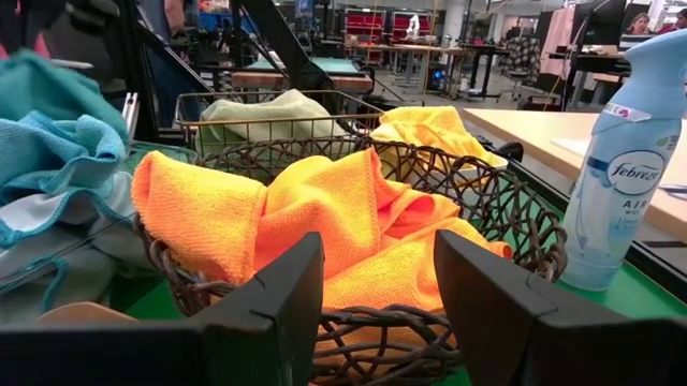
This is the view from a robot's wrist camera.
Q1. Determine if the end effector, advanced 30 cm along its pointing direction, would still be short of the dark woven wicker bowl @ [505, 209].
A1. No

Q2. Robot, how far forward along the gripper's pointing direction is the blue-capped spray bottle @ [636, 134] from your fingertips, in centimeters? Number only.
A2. 19.7

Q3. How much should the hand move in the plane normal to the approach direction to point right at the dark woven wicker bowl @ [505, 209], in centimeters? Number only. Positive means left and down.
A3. -14.2, 7.4

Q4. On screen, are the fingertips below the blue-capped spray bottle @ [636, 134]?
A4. Yes

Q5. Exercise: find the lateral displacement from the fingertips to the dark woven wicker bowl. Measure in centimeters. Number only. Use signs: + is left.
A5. -14.2

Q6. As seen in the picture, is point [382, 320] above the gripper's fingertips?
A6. No

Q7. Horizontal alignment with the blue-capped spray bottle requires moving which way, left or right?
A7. right

